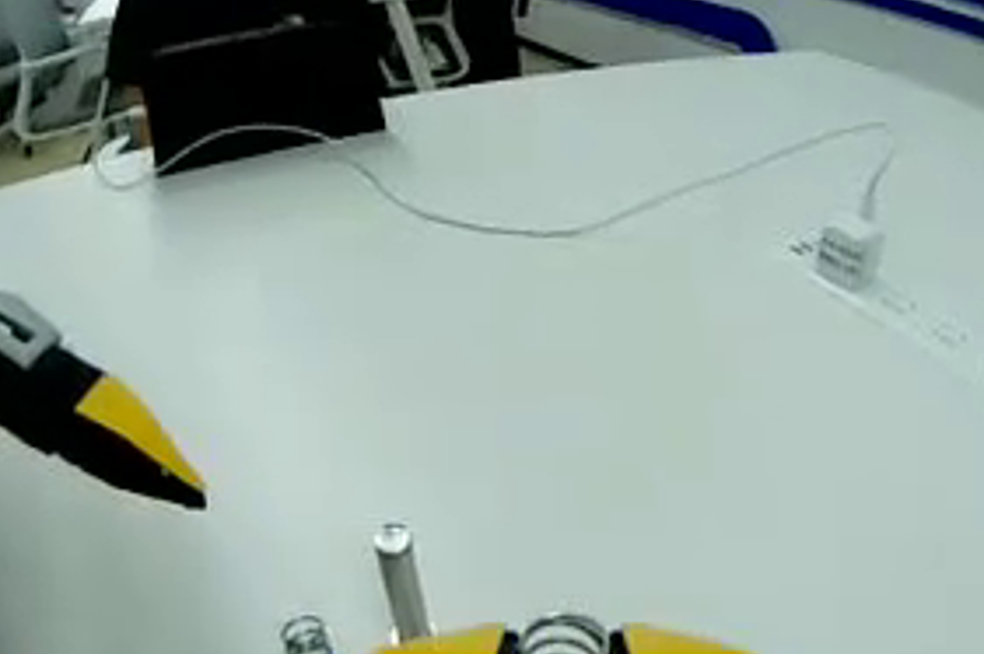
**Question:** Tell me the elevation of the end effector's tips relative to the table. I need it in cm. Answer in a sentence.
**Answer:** The drop is 10.7 centimetres.

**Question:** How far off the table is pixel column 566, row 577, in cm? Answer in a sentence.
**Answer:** Its height is 0.0 centimetres.

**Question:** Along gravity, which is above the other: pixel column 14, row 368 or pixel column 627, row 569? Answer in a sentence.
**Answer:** Pixel column 14, row 368 is higher.

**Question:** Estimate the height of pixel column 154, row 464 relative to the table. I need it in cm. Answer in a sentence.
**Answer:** Its height is 8.5 centimetres.

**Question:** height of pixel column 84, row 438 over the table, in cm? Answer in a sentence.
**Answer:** Its height is 9.2 centimetres.

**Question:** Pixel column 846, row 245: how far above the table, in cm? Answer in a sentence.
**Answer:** It's 3.2 centimetres up.

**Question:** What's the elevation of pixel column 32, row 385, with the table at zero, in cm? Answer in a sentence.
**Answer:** Its height is 10.5 centimetres.

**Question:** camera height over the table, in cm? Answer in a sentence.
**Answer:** The camera is at 22.3 centimetres.

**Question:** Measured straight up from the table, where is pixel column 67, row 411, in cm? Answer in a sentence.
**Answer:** It's 9.9 centimetres up.

